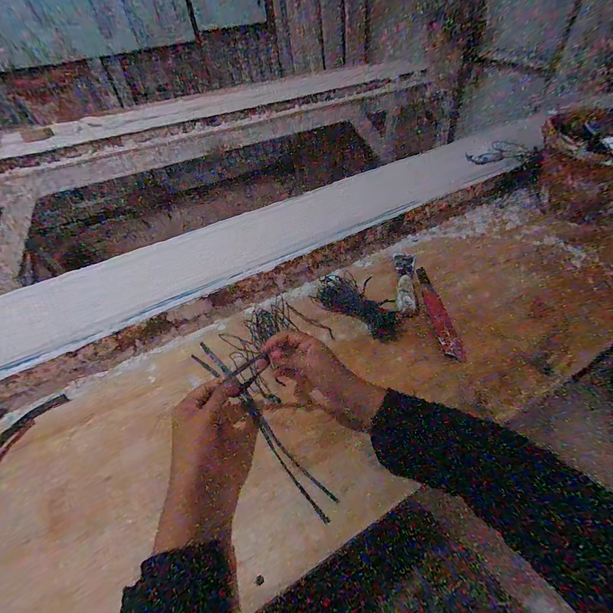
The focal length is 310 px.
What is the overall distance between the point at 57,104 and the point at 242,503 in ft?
4.71

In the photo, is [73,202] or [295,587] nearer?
[295,587]

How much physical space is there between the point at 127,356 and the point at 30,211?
0.96m

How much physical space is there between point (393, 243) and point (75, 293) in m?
0.63

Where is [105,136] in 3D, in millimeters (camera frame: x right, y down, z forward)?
(-717, -605, 1118)

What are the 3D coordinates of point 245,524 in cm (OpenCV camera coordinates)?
(-6.6, 23.7, 34.1)

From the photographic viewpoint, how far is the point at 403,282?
0.56m

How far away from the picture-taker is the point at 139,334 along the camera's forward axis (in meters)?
0.51

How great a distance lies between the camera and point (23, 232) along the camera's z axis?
1092 millimetres

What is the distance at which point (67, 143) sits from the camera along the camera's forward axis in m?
1.07

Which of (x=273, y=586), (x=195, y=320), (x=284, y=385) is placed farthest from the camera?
(x=195, y=320)

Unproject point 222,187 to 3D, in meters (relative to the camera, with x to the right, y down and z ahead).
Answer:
(-0.316, -0.449, 1.182)

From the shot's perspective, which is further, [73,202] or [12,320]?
[73,202]

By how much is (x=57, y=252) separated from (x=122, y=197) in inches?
12.45

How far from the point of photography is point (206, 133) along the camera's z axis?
1.18m

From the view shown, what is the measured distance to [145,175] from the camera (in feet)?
3.81

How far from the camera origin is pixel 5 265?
3.651 ft

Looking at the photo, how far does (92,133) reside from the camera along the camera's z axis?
108.9 centimetres

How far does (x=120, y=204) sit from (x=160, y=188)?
0.520 ft

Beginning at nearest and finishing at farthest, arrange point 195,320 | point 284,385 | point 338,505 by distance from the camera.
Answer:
point 338,505, point 284,385, point 195,320

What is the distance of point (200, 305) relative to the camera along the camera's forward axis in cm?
53.4

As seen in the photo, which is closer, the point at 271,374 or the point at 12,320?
the point at 271,374

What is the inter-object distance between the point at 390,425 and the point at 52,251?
1337 mm
